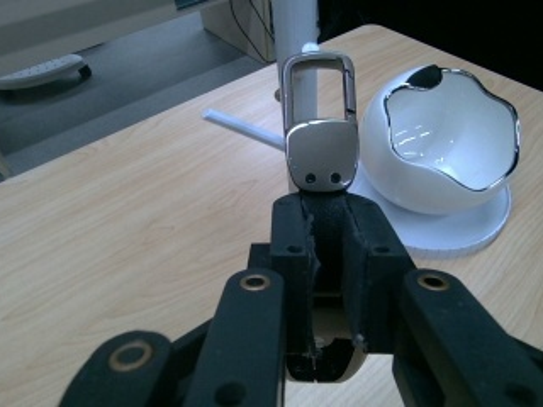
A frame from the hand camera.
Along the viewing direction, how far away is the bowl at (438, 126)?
363 mm
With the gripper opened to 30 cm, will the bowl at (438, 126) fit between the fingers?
yep
